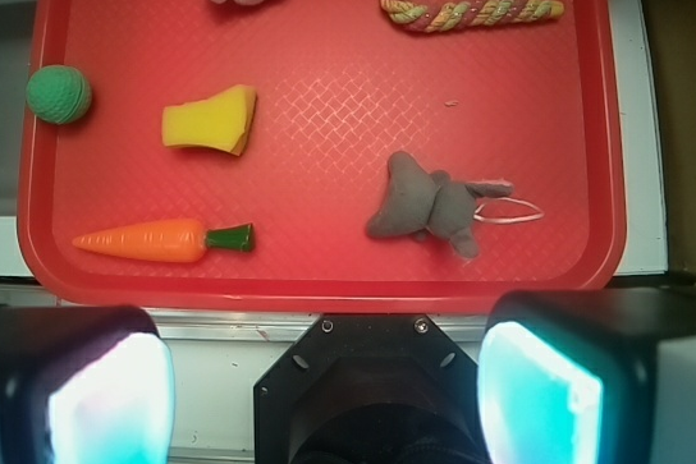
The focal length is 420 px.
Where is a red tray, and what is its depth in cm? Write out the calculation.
Location: (355, 90)
Edge pixels: (95, 96), (615, 101)
Span in pixels = sqrt((615 - 95)**2 + (101 - 96)**2) = 520 px
Real span ~ 37.1 cm
Distance = focal length * real span / span in pixels = 420 * 37.1 / 520 = 30.0 cm
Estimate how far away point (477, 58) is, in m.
0.294
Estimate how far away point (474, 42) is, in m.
0.294
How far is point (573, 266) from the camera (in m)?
0.282
